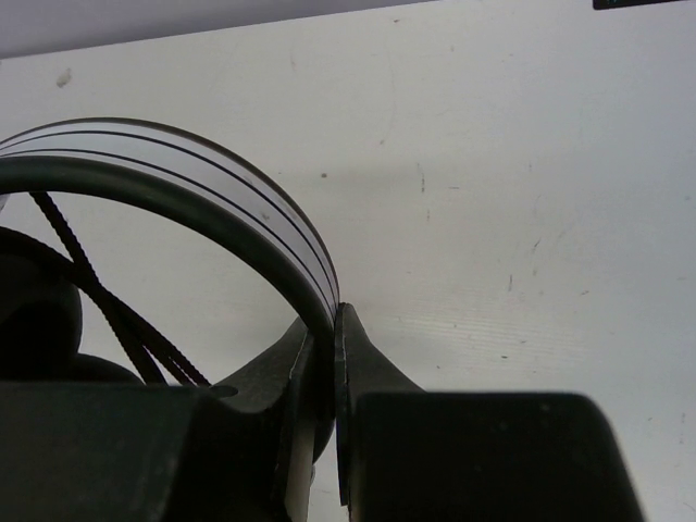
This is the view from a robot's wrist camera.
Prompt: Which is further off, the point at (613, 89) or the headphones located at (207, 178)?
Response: the point at (613, 89)

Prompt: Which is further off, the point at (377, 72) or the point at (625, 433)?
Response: the point at (377, 72)

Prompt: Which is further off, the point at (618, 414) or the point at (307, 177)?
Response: the point at (307, 177)

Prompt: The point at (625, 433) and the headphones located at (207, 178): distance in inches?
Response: 15.6 in

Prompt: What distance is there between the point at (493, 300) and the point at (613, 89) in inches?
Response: 9.5 in

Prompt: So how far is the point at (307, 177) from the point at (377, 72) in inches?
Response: 5.8 in

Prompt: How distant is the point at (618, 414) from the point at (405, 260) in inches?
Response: 9.0 in

